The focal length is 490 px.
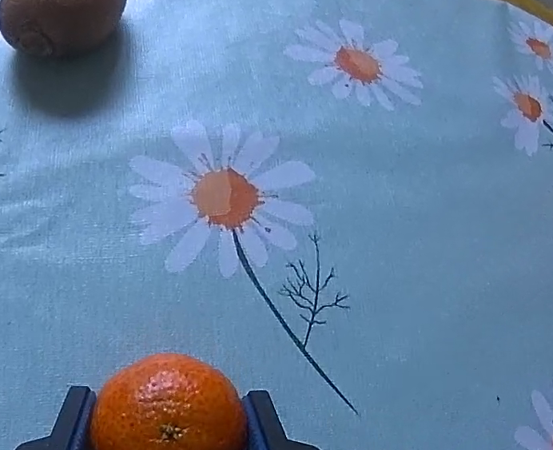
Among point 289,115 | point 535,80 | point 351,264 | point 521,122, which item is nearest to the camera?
point 351,264

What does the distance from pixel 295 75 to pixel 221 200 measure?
0.071 meters

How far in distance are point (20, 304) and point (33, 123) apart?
7.1cm

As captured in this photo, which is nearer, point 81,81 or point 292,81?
point 81,81

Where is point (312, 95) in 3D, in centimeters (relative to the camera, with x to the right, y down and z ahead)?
(1.6, -5.2, 19.4)

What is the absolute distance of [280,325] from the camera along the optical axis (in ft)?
0.464

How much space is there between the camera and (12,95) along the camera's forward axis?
0.540 ft

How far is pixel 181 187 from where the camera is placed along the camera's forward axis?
0.158 meters

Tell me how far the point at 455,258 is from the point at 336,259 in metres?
0.047

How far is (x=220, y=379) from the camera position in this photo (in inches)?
4.18

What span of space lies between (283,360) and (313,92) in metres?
0.110

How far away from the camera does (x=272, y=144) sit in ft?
0.576

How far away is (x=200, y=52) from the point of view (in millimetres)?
194

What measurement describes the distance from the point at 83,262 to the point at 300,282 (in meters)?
0.066

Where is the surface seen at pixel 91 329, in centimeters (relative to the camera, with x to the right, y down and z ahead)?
(-5.1, 2.9, 12.8)

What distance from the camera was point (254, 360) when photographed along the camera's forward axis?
0.134m

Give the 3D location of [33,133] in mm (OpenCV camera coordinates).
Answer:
(-84, -35, 158)

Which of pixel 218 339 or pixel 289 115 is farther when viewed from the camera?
pixel 289 115

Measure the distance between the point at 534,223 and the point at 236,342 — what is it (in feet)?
0.449

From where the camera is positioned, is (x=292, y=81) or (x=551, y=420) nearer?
(x=551, y=420)

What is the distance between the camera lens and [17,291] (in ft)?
0.419

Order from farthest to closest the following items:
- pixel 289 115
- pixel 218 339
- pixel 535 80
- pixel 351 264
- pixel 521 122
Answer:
pixel 535 80
pixel 521 122
pixel 289 115
pixel 351 264
pixel 218 339

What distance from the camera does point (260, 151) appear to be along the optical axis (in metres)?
0.173
